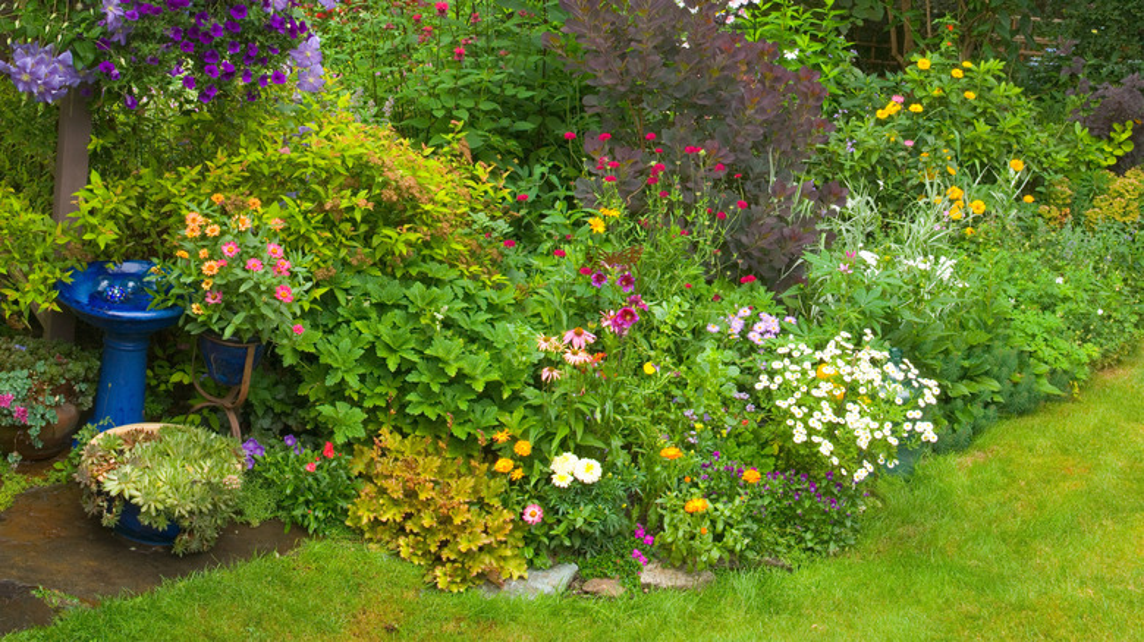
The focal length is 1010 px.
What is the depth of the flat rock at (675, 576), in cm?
363.9
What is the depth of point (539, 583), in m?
3.54
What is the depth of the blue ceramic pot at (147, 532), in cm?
335.4
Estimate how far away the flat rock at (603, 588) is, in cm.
356.4
